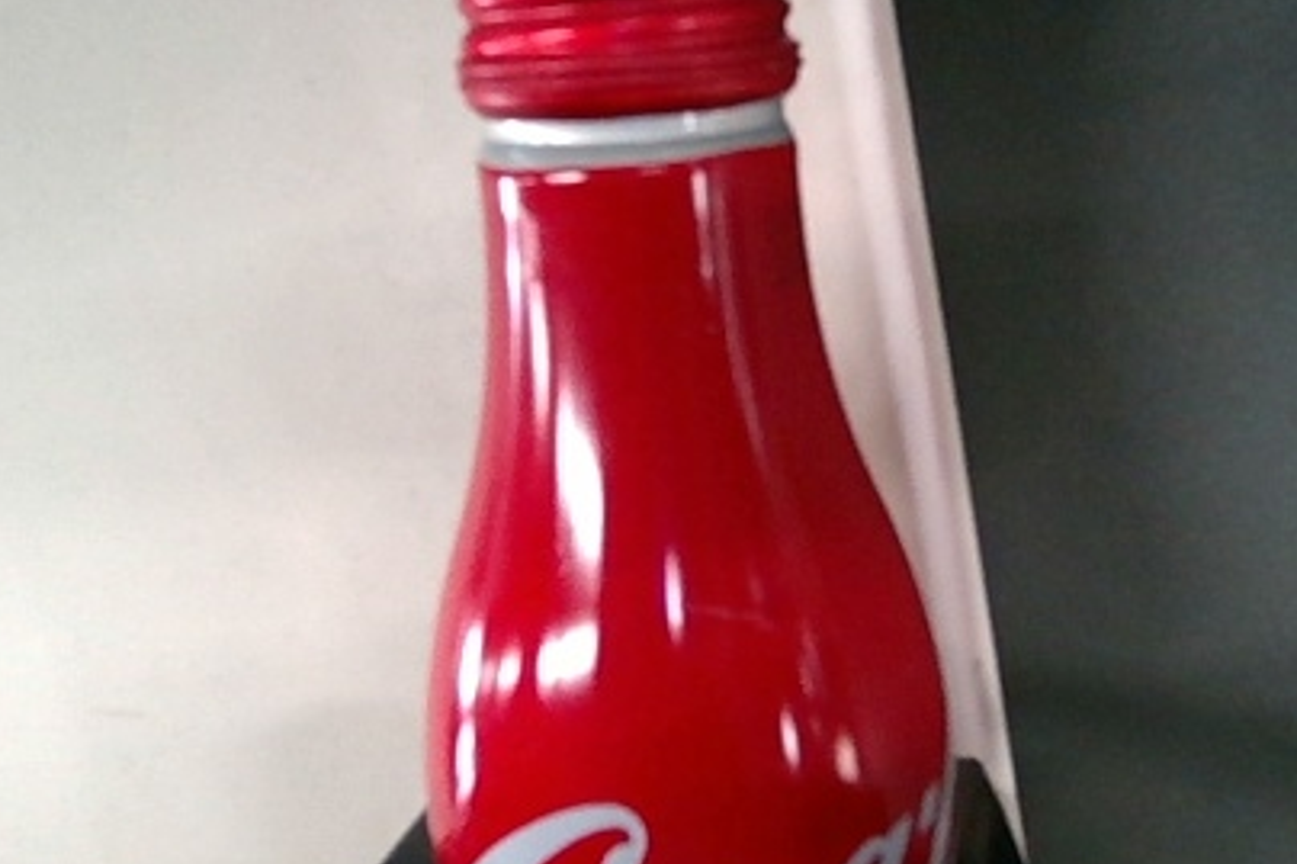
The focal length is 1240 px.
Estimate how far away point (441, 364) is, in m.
0.179
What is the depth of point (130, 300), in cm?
18.8
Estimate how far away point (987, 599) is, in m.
0.170
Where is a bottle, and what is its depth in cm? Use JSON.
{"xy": [688, 724], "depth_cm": 9.8}
